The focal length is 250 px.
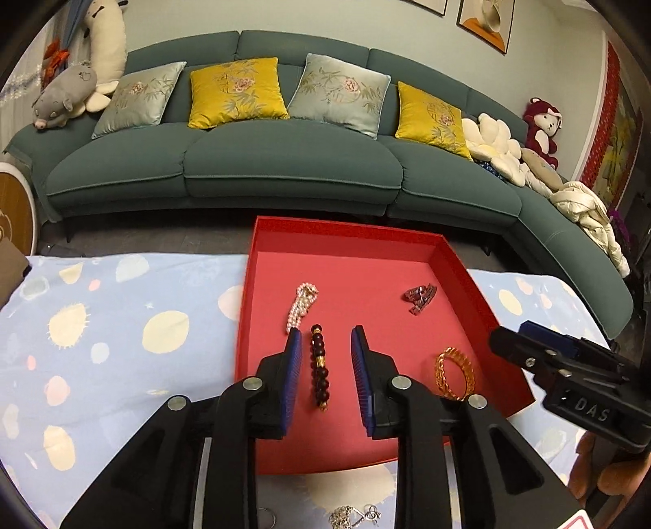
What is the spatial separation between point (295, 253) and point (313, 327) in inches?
4.47

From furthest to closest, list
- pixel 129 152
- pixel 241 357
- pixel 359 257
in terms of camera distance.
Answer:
1. pixel 129 152
2. pixel 359 257
3. pixel 241 357

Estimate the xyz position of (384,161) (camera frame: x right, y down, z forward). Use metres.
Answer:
(0.191, -0.372, 0.763)

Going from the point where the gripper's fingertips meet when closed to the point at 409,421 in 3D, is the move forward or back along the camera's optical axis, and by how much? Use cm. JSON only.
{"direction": "back", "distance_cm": 7.0}

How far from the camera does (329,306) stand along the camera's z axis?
0.254 m

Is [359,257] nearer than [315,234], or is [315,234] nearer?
[315,234]

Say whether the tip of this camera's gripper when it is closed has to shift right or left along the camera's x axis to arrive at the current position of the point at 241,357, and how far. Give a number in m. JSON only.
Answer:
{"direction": "left", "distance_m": 0.058}

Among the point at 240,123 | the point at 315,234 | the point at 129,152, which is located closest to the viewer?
the point at 315,234

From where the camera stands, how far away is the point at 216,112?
30.55 inches

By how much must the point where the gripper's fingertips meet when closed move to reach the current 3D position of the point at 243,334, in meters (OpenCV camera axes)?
(-0.061, 0.009, 0.042)

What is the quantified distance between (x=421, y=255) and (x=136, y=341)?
351 millimetres

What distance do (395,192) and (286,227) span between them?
63.3cm

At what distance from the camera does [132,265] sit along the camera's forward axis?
0.772 feet

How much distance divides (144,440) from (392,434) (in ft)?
0.244

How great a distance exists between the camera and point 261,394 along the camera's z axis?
73mm

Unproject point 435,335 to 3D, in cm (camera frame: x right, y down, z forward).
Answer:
(11.7, 6.6, 24.8)

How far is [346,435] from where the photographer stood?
161 millimetres

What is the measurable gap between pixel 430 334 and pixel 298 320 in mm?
140

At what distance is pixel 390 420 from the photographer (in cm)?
6.6

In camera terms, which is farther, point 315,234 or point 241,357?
point 315,234

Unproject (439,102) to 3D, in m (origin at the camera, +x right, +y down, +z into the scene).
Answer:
(0.593, -0.902, 1.005)

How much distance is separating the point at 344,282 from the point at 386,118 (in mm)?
1101

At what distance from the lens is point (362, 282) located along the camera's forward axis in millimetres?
288

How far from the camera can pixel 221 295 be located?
0.238 meters

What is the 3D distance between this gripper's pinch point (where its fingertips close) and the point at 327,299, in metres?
0.130

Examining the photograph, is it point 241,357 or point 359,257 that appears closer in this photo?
point 241,357

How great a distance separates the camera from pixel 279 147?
0.687 metres
